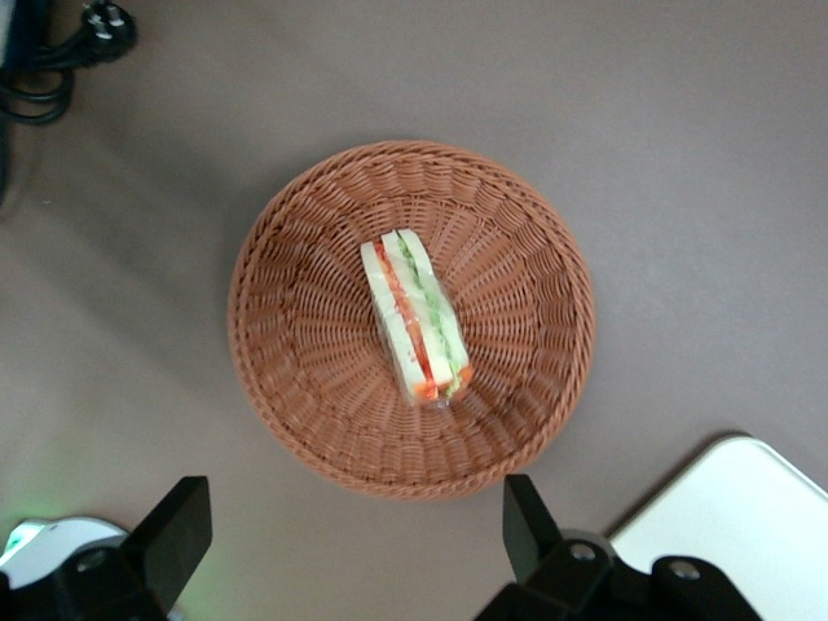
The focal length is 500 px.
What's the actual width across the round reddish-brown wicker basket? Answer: ~28.9 cm
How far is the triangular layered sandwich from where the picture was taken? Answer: ~34.9 cm
